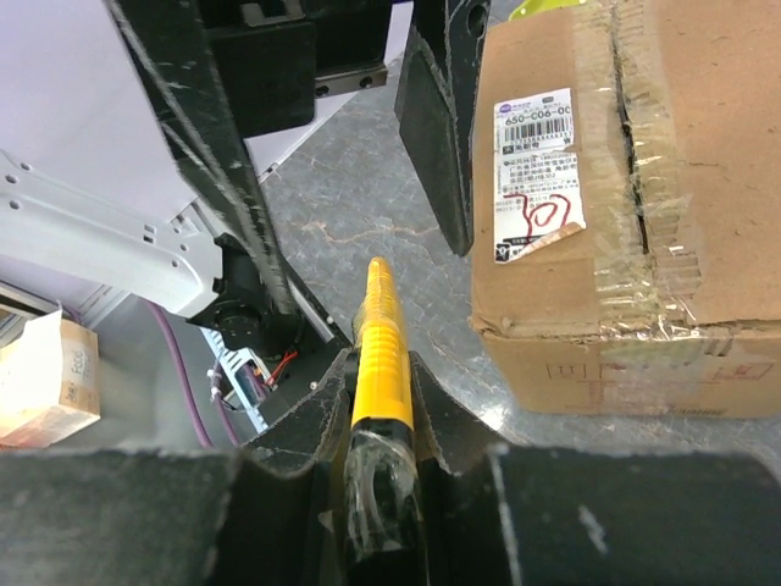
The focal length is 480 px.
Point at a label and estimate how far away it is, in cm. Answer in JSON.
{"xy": [538, 202], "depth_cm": 28.8}
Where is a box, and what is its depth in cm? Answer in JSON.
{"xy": [50, 396], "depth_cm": 54.4}
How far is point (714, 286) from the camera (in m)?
0.229
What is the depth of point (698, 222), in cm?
24.5
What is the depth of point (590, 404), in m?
0.358
